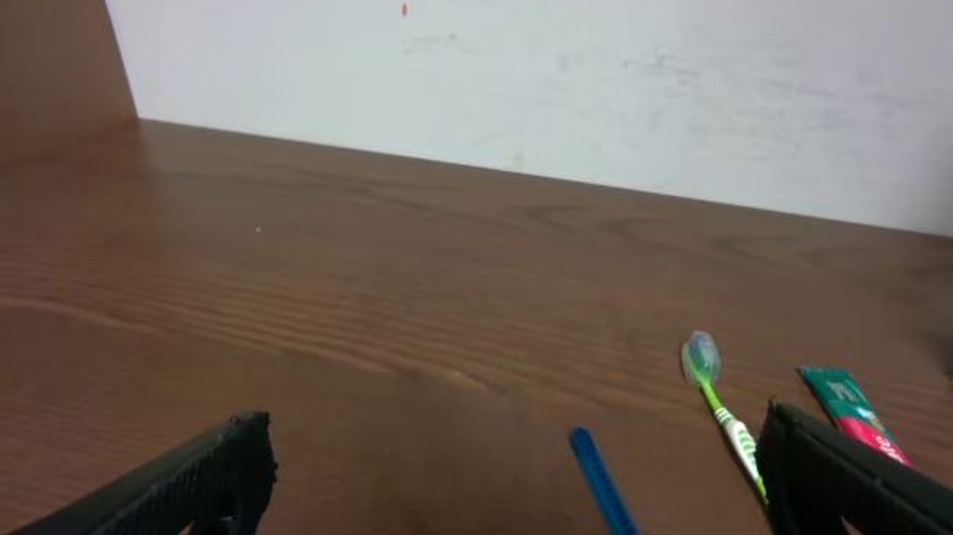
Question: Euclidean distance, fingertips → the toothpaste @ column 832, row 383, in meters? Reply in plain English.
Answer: The toothpaste @ column 832, row 383 is located 0.335m from the end effector's fingertips.

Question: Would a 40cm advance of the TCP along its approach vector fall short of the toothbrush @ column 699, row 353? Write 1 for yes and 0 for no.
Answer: 0

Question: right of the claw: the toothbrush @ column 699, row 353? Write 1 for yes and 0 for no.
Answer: 1

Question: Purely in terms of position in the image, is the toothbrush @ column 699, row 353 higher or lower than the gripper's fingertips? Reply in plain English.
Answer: The toothbrush @ column 699, row 353 is higher in the image.

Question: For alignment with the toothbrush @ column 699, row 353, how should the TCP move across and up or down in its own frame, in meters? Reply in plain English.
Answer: To line the gripper up with the toothbrush @ column 699, row 353 in its own frame, it should move 0.130m right and 0.139m down.

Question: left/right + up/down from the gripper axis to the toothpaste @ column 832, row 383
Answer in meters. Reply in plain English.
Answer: The in-plane displacement from the gripper axis to the toothpaste @ column 832, row 383 amounts to 0.221m right and 0.157m down.

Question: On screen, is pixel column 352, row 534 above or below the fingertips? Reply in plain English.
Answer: Pixel column 352, row 534 appears below the fingertips in the shot.

